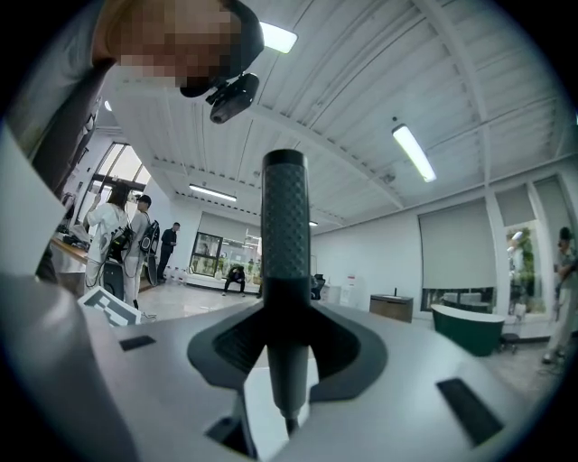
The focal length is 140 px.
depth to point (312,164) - 2.12 m
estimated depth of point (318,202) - 3.32 m
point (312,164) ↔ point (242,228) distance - 3.37 m
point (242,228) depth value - 4.60 m
